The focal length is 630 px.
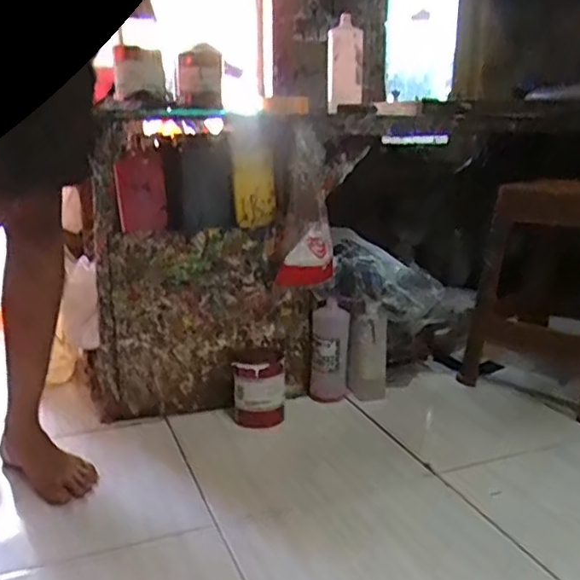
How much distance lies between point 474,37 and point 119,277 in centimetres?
179.5

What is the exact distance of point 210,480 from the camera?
45.74 inches

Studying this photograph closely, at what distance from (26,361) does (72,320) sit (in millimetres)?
374

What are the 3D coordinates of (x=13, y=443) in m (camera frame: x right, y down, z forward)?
(-0.508, 0.283, 1.160)

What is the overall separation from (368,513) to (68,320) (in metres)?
0.91

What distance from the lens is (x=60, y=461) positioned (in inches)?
44.60

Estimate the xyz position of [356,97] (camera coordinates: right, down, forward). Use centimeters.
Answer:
(17.5, -50.9, 168.6)

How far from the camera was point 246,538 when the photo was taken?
0.98 m

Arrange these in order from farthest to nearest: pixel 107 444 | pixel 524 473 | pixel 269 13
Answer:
pixel 269 13 → pixel 107 444 → pixel 524 473

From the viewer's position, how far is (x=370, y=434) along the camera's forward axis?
53.28 inches

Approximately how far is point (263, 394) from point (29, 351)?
0.48 metres

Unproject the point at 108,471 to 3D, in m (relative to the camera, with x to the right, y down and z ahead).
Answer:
(-0.339, 0.339, 1.183)

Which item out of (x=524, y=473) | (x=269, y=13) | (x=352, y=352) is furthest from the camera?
(x=269, y=13)

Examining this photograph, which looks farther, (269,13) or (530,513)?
(269,13)

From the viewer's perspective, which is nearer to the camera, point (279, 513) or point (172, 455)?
point (279, 513)

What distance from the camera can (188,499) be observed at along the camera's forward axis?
109.7cm

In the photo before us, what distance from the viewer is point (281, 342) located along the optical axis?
4.781ft

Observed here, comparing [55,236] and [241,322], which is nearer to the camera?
[55,236]

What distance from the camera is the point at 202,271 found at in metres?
1.35

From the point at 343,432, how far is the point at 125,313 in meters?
0.52

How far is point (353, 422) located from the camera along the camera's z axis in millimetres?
1373

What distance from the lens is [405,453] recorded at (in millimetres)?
1300

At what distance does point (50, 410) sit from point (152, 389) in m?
0.21
